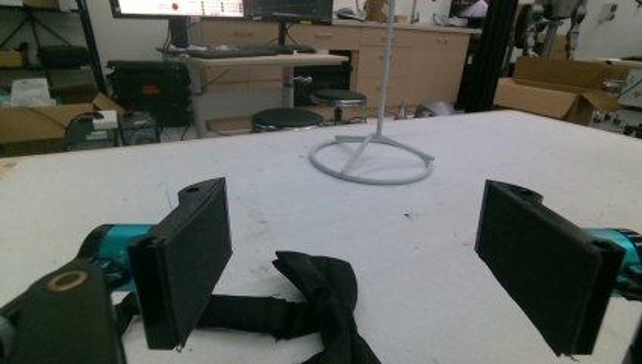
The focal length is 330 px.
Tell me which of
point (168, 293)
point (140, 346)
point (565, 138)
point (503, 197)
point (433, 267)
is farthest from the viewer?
point (565, 138)

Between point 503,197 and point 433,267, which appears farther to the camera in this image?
point 433,267

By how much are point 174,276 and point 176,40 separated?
183.2cm

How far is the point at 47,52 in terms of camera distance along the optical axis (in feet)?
7.243

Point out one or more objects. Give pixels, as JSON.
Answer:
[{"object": "black bow tie", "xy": [323, 298]}]

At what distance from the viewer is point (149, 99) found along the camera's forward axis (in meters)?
2.522

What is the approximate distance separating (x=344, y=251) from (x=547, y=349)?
11.9cm

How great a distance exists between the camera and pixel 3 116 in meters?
1.729

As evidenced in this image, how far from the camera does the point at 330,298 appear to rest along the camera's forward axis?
156 millimetres

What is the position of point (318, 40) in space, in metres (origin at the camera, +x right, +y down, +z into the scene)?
(-0.020, -1.081, 2.501)

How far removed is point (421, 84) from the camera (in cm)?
316.9

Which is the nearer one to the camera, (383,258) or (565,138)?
(383,258)

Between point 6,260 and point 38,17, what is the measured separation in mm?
3053

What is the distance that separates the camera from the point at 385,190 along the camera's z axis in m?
0.309

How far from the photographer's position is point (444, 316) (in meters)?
0.174

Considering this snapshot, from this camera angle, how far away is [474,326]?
168 mm

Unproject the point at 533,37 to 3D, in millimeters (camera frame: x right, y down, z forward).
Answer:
(1933, -1318, 2965)

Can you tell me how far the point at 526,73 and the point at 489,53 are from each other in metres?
0.777
